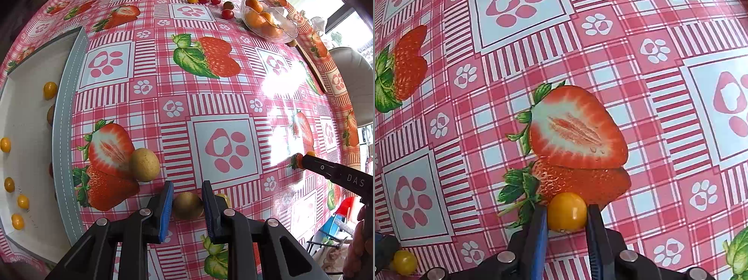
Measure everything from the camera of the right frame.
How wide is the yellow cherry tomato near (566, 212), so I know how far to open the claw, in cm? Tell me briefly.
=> The span of the yellow cherry tomato near (566, 212) from edge to edge is 1.9 centimeters.
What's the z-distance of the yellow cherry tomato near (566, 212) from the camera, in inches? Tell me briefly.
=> The yellow cherry tomato near (566, 212) has a depth from the camera of 4.3 inches.
